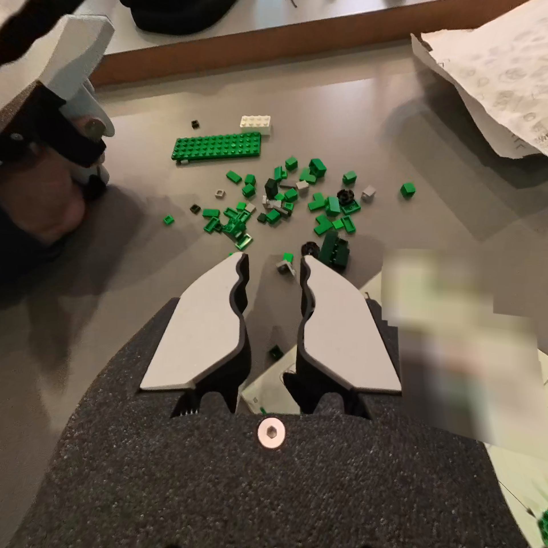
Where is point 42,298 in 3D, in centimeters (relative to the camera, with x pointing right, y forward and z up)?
(-21.4, 21.3, -2.3)

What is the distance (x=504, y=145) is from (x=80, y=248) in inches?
15.76

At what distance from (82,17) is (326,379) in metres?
0.23

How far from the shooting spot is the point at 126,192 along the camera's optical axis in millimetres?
248

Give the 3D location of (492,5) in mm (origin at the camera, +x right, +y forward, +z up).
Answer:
(252, 266, 311)

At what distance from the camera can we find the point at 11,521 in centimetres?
15.4

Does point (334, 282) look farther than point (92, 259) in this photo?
No

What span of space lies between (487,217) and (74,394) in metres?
0.37

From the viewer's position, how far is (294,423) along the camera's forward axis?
5.1cm

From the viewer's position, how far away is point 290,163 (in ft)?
0.75

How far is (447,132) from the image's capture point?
23.3 cm

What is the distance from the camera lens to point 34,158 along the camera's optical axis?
0.17 meters

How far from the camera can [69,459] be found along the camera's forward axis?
48mm

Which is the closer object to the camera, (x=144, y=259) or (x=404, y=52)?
(x=144, y=259)

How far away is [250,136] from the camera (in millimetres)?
252

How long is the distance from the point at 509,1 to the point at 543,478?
46.3 centimetres

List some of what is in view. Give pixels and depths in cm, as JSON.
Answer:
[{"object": "white brick", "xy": [256, 123], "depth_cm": 25.0}, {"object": "grey table", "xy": [148, 281], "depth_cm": 20.8}]

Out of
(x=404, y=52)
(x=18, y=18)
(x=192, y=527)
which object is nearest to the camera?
(x=192, y=527)
